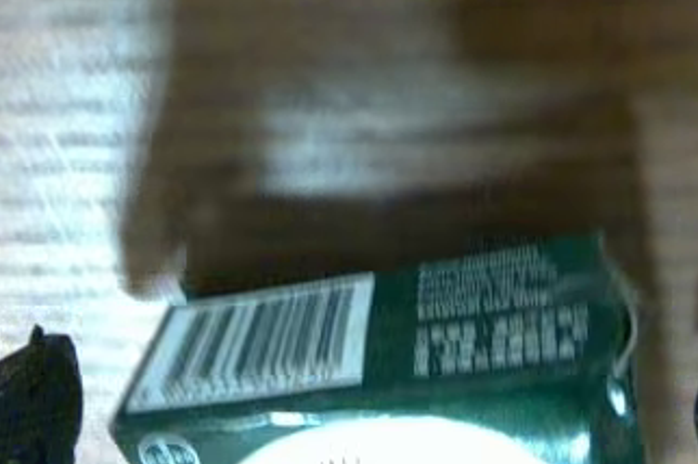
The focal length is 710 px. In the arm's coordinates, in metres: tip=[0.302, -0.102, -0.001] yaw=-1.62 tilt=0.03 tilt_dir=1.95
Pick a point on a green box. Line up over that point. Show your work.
Green box: at (395, 348)
Going straight down, the gripper lands at: (386, 395)
Error right in the image ≈ 0.001 m
Error up in the image ≈ 0.016 m
Image right, in the arm's axes = (cos(yaw), sin(yaw)) = (cos(-1.62), sin(-1.62)) = (-0.049, -0.999)
Image up, in the arm's axes = (-sin(yaw), cos(yaw)) = (0.999, -0.049)
Move = error right * image right + error up * image up = 0.001 * (-0.049, -0.999) + 0.016 * (0.999, -0.049) = (0.016, -0.002) m
New position = tip + move = (0.302, -0.102) + (0.016, -0.002) = (0.318, -0.104) m
Length of the move = sqrt(0.016^2 + (-0.002)^2) = 0.016 m
Lined up already (within 0.02 m)? 0.016 < 0.02, so yes
